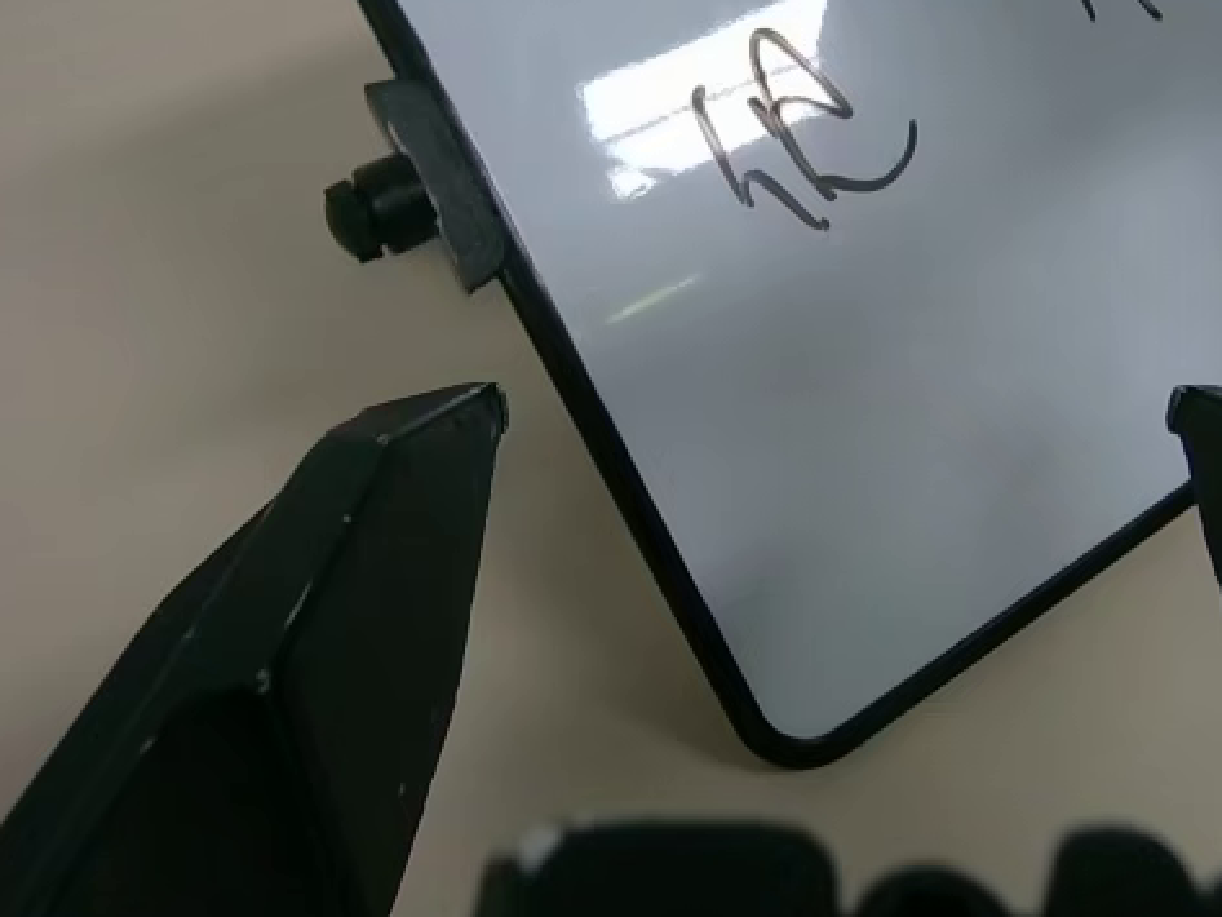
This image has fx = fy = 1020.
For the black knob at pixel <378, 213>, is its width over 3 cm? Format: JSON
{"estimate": false}
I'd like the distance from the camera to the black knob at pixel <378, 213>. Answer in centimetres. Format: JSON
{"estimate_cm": 14.5}
